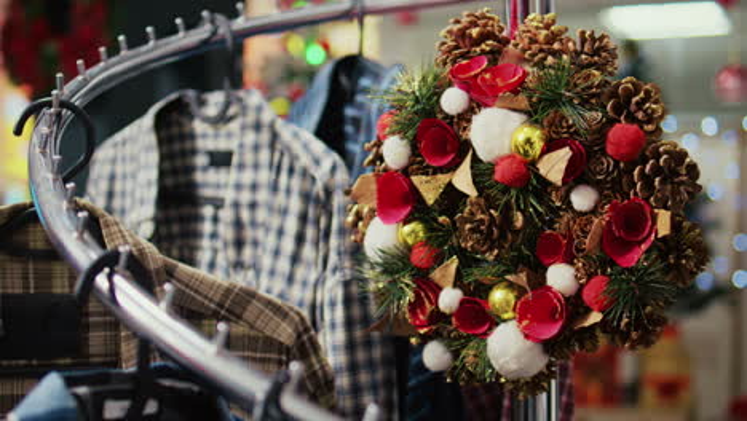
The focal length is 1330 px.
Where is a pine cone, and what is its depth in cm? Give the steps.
Pixel: (664, 176)
Edges: (624, 174), (698, 177)
Span in pixels = √((698 - 624)² + (177 - 174)²) = 74 px
True span ≈ 5.4 cm
Depth = focal length × true span / span in pixels = 1330 × 5.4 / 74 = 97.1 cm
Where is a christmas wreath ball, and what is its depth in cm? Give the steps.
Pixel: (522, 204)
Edges: (525, 19), (525, 393)
Span in pixels = 393 - 19 = 374 px
True span ≈ 28.8 cm
Depth = focal length × true span / span in pixels = 1330 × 28.8 / 374 = 102.4 cm
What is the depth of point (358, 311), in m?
1.37
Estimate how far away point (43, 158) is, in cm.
102.1
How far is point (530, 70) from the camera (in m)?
1.03
